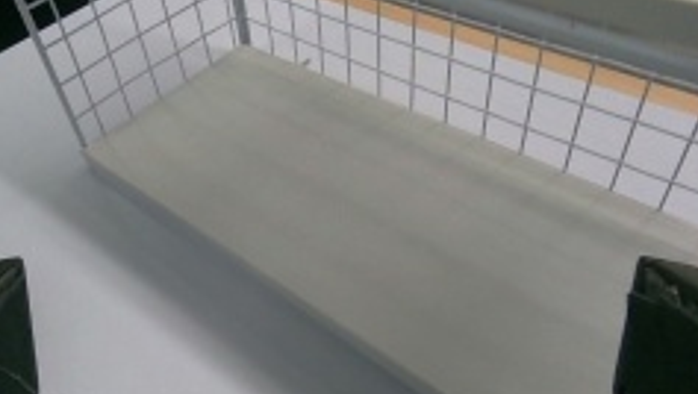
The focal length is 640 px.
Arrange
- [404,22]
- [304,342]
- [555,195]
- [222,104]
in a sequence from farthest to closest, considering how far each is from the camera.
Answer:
[404,22], [222,104], [555,195], [304,342]

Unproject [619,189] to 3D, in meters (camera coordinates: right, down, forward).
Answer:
(0.147, -0.003, 0.372)

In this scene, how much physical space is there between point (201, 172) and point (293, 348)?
5.22 inches

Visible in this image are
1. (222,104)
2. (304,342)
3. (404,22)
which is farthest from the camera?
(404,22)

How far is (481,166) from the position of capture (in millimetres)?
371

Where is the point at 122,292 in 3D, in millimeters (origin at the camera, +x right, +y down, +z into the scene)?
(-126, 53, 340)

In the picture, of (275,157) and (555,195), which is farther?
(275,157)

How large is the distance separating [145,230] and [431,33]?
26.8 centimetres

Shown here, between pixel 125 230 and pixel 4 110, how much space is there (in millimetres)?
187

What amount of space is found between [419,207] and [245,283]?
0.102 m

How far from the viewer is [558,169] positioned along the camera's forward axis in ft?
1.200

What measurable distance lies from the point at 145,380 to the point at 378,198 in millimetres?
157

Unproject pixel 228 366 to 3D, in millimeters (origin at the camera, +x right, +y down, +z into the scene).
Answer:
(-59, 83, 303)

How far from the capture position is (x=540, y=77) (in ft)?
1.484

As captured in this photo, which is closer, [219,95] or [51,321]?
[51,321]

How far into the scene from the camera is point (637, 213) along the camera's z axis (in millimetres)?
340

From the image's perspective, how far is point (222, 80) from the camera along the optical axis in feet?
1.485

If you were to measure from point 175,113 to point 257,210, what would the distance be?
4.66 inches

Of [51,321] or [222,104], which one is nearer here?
[51,321]

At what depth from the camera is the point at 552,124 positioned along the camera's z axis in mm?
417

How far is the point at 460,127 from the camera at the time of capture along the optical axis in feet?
1.373

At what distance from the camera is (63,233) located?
1.229 feet

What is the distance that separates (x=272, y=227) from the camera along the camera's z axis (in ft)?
1.140
